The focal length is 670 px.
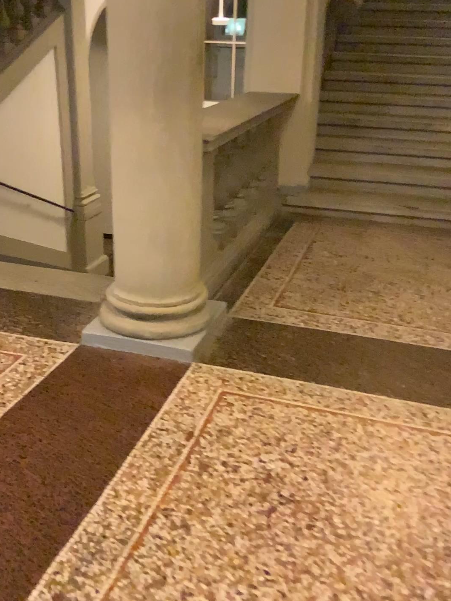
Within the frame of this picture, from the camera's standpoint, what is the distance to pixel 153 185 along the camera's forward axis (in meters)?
2.72

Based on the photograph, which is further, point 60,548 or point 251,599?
point 60,548

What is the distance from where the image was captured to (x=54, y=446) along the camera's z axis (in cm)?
231

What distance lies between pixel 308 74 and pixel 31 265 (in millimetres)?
2438

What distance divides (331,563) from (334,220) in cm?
335

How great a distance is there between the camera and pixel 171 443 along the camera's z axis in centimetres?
236

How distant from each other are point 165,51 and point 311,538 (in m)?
1.79

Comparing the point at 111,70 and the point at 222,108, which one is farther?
the point at 222,108

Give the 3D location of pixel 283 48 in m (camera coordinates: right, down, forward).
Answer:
(0.41, -1.78, 4.69)

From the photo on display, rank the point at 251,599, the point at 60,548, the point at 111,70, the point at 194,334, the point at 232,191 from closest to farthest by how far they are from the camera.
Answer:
the point at 251,599
the point at 60,548
the point at 111,70
the point at 194,334
the point at 232,191

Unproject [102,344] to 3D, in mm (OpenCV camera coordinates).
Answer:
(-545, 193, 2975)

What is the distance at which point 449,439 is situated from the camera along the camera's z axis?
2426 mm

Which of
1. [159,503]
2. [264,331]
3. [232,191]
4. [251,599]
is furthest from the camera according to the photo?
[232,191]

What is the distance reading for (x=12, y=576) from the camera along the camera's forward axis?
1789mm

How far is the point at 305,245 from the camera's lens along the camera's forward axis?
437 centimetres

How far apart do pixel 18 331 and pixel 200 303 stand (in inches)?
33.7

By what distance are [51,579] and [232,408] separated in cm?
97

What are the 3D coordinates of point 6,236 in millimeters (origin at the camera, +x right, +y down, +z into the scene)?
(-1231, -361, 3752)

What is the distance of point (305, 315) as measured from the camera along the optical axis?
11.0 ft

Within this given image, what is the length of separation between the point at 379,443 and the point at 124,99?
159cm

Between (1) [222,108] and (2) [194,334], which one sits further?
(1) [222,108]

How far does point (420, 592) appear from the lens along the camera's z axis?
1.79 metres

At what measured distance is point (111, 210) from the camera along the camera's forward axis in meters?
2.79
